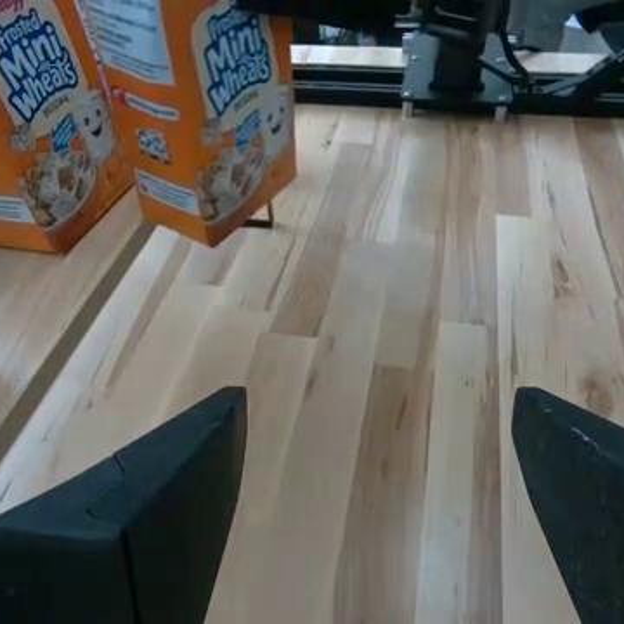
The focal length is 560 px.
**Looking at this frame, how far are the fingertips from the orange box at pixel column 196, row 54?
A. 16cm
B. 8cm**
A. 16cm

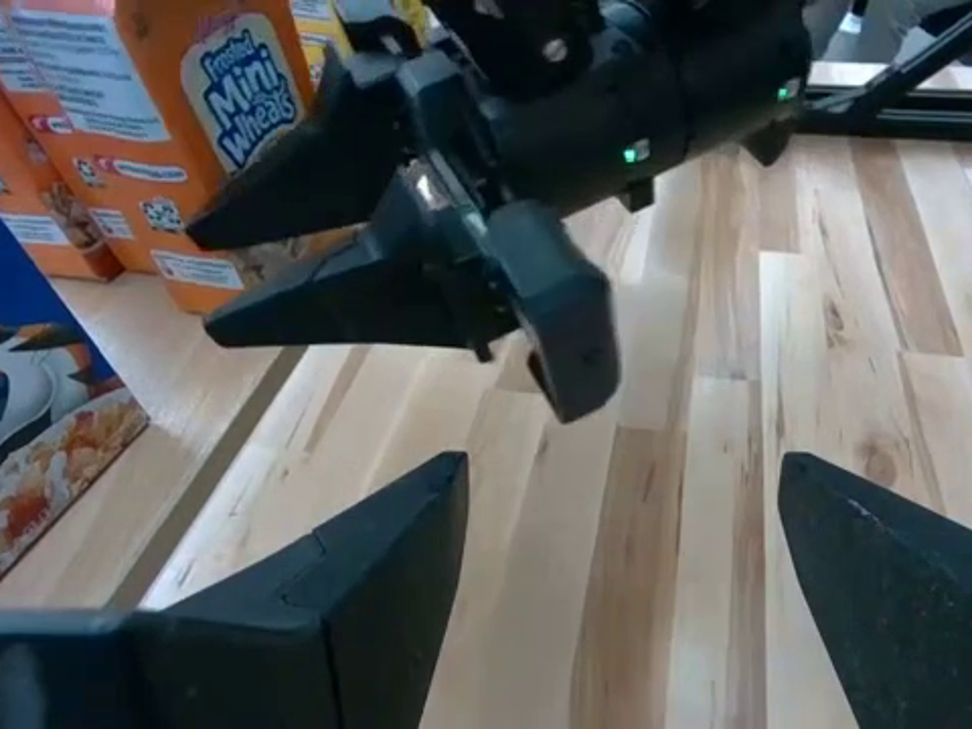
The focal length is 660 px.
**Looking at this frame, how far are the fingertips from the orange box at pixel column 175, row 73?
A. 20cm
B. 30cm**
A. 20cm

